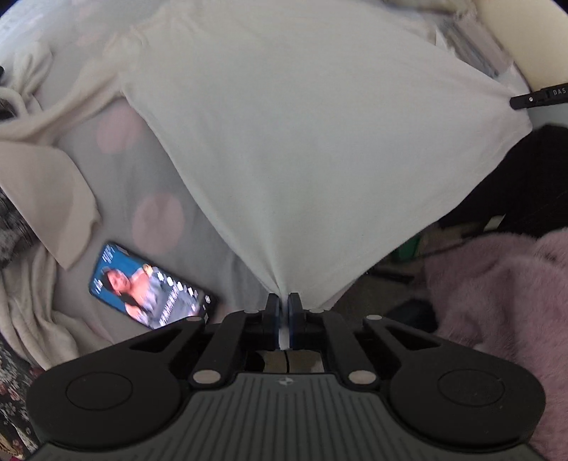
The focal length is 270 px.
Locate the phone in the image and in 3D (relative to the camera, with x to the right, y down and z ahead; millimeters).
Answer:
[149, 287], at (-143, 52, 251)

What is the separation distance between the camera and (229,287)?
0.274 meters

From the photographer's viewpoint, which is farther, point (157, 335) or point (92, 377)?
point (157, 335)

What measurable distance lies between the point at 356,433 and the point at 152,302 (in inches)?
10.21

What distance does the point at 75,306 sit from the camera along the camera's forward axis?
0.774 feet

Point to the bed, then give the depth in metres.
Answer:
[149,170], 0.270 metres

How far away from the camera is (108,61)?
27.5 centimetres

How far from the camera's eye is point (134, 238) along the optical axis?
0.261 meters

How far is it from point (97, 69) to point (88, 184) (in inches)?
7.98

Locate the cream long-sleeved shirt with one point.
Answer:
[284, 142]

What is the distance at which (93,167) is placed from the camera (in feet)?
0.844

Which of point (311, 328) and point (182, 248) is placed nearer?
point (311, 328)

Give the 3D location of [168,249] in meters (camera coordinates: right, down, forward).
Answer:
(-0.126, 0.012, 0.267)

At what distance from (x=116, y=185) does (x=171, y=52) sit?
0.197m

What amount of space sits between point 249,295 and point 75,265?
0.704 feet

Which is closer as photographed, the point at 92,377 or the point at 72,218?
the point at 92,377

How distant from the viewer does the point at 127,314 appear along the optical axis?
0.794ft

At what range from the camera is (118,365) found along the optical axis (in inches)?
2.22

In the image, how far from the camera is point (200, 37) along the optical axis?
10.71 inches

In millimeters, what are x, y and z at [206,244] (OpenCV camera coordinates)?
(-84, 7, 275)
